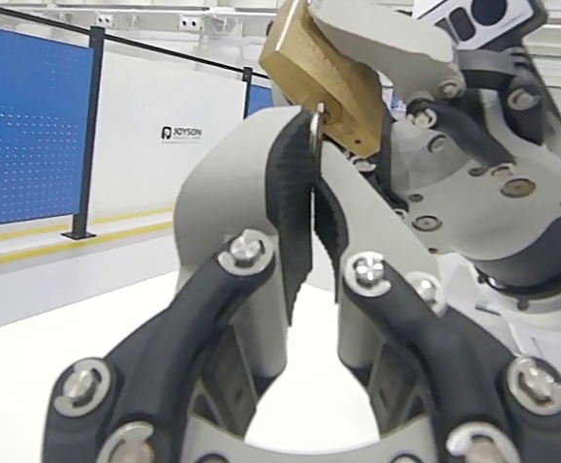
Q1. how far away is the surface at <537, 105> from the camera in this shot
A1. About 0.14 metres from the camera.

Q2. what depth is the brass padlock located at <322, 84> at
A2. It's about 0.12 metres away.

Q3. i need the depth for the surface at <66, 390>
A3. Approximately 0.08 metres.

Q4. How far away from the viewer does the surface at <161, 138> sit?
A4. Estimated at 3.07 metres.

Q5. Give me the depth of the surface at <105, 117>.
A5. Roughly 2.65 metres.

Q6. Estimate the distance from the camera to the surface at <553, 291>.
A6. The depth is 0.20 metres.

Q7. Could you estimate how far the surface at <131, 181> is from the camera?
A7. Roughly 2.98 metres.

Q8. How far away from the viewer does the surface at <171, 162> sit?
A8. It's roughly 3.24 metres from the lens.

